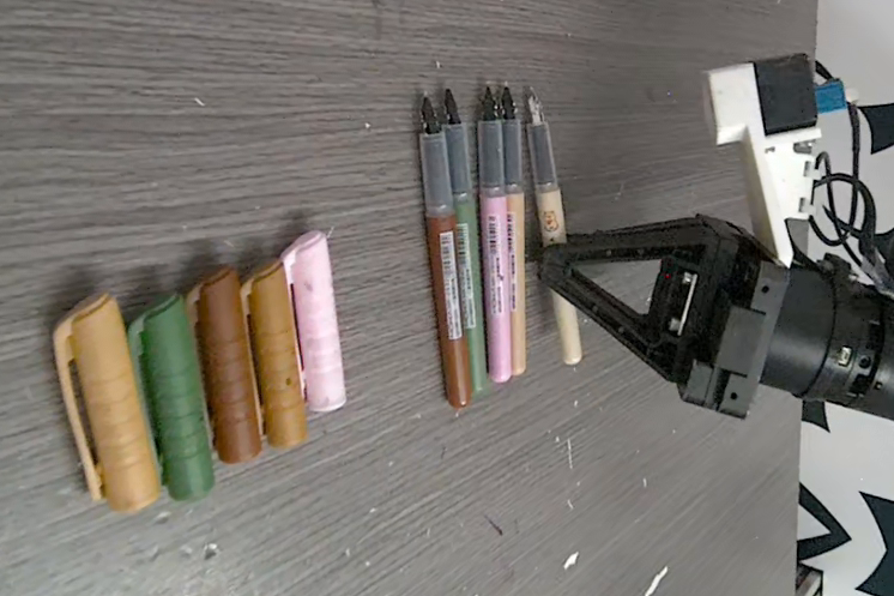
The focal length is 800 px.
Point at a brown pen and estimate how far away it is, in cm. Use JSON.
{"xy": [433, 131], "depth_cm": 32.0}
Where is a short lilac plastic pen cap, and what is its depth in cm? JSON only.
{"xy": [304, 260], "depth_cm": 27.0}
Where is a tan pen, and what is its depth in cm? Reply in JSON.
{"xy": [544, 156], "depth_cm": 38.4}
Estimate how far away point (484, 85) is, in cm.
35.4
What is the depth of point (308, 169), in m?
0.28
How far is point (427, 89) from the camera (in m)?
0.33
